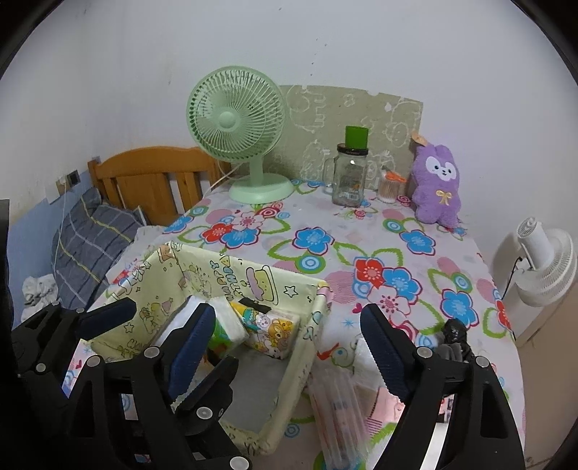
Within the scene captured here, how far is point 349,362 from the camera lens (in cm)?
22.3

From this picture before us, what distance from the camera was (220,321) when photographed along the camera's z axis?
0.186m

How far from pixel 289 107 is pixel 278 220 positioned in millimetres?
338

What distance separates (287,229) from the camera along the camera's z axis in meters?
0.435

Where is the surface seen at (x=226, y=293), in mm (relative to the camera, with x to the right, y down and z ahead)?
(-69, 52, 244)

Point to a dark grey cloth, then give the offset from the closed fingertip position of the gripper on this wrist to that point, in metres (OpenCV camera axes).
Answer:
(455, 334), offset (0.194, 0.064, 0.060)

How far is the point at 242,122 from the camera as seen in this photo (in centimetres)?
37.0

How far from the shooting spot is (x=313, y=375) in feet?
0.697

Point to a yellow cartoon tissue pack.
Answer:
[273, 327]

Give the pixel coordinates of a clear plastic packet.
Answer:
(336,401)

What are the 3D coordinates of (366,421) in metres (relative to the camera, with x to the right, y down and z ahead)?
(0.080, 0.176, 0.164)

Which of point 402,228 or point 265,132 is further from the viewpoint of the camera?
point 402,228

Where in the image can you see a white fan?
(545, 260)

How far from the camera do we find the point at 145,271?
0.691 feet

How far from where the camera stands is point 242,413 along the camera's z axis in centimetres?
17.5

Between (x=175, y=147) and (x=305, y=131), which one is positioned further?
(x=175, y=147)

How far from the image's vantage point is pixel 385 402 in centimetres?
17.3

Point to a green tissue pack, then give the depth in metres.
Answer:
(225,334), 0.179 metres

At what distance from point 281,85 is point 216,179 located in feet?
1.178

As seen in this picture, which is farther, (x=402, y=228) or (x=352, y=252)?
(x=402, y=228)

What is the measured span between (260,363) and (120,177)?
108.5cm

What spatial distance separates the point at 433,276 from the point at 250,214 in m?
0.391

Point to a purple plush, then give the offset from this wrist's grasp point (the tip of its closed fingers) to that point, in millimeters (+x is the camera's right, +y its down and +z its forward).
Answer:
(437,184), offset (350, -184, 290)
